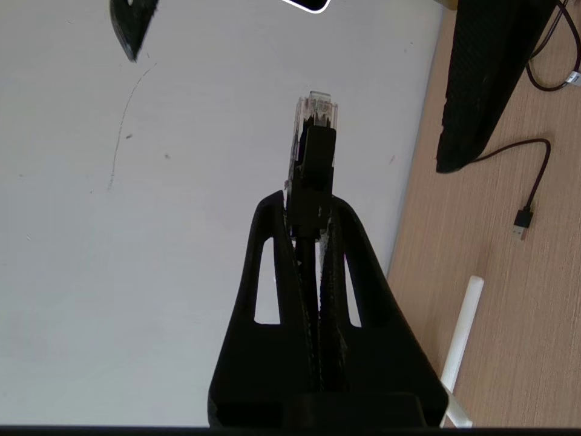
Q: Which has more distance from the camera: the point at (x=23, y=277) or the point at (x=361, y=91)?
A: point at (x=361, y=91)
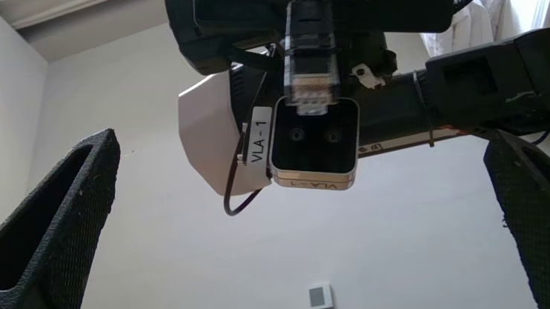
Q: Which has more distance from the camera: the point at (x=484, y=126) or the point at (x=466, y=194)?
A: point at (x=466, y=194)
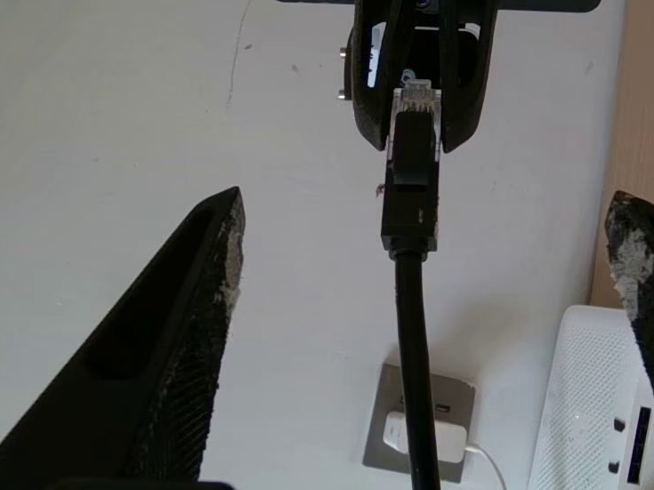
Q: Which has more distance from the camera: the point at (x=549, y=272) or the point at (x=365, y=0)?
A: point at (x=549, y=272)
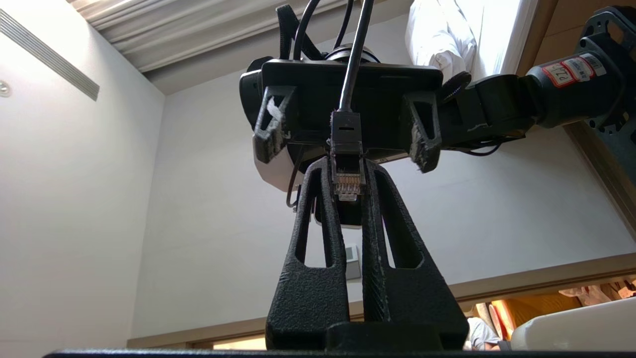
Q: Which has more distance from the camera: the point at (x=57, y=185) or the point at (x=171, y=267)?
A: point at (x=171, y=267)
